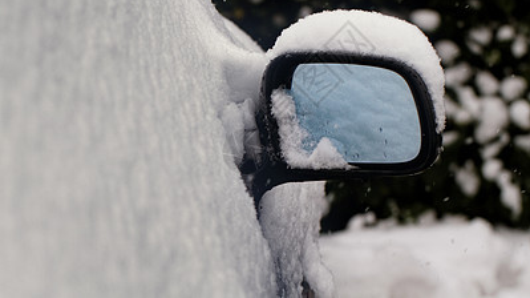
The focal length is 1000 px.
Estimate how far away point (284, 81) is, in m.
1.163
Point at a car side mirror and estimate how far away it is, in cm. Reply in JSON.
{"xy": [343, 119], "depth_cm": 126.3}
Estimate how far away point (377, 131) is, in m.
1.282
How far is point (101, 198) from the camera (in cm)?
82.7
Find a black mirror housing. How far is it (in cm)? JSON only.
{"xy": [353, 169], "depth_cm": 119.8}
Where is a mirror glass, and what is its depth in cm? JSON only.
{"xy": [357, 112], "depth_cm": 127.5}
